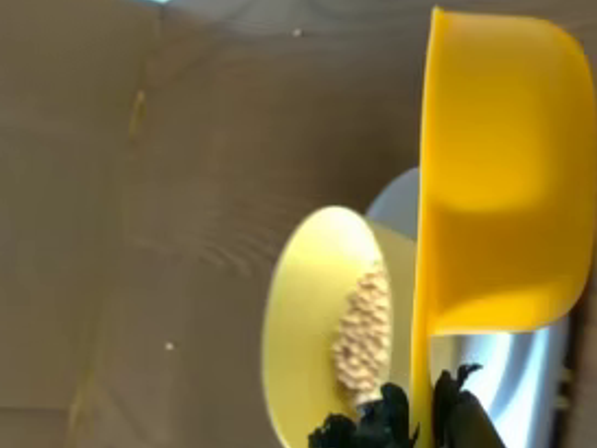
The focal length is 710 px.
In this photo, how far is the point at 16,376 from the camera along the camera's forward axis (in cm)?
103.3

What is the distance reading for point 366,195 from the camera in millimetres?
481

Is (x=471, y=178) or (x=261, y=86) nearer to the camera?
(x=471, y=178)

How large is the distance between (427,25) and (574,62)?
0.35 meters

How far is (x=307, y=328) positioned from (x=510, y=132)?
290 mm

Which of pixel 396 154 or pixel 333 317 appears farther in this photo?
pixel 396 154

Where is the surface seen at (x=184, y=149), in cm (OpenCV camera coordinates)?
(-12.8, -8.7, 85.2)

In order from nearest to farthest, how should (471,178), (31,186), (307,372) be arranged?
(471,178)
(307,372)
(31,186)

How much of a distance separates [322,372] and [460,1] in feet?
0.77

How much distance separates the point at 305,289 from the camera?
1.270 ft

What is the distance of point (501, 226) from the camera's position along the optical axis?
10.8cm

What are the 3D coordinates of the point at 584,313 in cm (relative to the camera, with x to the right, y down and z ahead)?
(12.6, 4.0, 29.9)

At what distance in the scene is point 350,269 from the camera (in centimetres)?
38.3

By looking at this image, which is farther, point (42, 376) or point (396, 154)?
point (42, 376)

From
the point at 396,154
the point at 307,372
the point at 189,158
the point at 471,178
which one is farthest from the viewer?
the point at 189,158

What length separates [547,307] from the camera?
0.373 feet

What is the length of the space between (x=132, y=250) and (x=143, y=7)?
35.8 centimetres

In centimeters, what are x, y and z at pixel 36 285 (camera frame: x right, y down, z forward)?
(-35.2, 8.2, 103.1)

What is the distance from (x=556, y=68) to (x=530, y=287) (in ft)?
0.12

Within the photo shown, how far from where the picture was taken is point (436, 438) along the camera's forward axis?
84mm

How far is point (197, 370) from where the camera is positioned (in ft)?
2.28

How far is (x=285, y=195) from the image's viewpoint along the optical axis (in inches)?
23.22

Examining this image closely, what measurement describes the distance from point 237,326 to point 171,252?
0.22 metres
